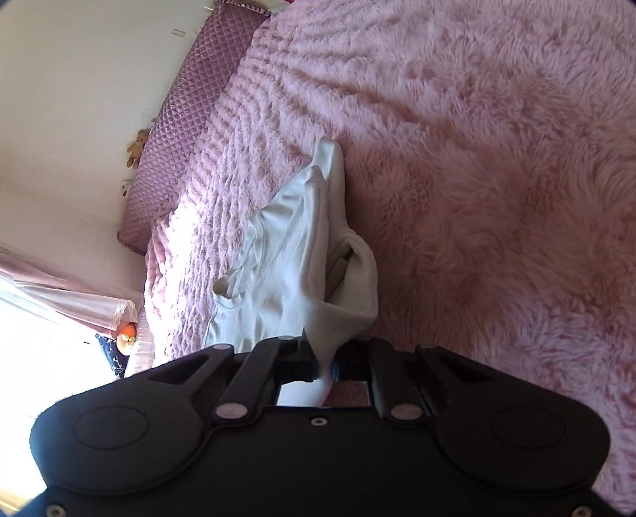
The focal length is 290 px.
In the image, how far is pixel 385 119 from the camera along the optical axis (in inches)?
9.77

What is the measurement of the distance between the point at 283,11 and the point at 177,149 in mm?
1121

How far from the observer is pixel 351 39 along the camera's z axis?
0.403 m

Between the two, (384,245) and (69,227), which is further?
(69,227)

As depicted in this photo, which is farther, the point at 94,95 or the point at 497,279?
the point at 94,95

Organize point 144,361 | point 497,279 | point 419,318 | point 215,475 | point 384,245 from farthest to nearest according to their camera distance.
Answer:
point 144,361 → point 384,245 → point 419,318 → point 497,279 → point 215,475

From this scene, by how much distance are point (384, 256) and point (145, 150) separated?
208.5cm

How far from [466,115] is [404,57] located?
0.138 metres

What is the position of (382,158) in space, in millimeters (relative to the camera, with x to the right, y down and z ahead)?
(55, -84, 238)

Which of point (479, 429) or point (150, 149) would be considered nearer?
point (479, 429)

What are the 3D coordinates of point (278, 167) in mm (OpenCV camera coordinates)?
(-68, -153, 483)

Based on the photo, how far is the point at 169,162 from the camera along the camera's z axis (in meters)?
1.754

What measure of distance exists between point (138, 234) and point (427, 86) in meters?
2.308

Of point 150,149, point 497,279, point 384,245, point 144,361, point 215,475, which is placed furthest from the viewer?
point 150,149

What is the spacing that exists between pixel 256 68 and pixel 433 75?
53.01 inches

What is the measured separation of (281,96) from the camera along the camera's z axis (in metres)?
0.706

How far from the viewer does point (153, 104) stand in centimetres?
169.5

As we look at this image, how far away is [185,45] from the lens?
1.512 meters

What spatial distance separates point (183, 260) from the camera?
127.5 cm

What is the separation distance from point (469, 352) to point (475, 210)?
0.258 ft

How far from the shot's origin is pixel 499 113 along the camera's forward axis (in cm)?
14.4

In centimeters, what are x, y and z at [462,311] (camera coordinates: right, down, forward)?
(7.7, 2.9, 14.3)

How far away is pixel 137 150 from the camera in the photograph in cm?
177.3
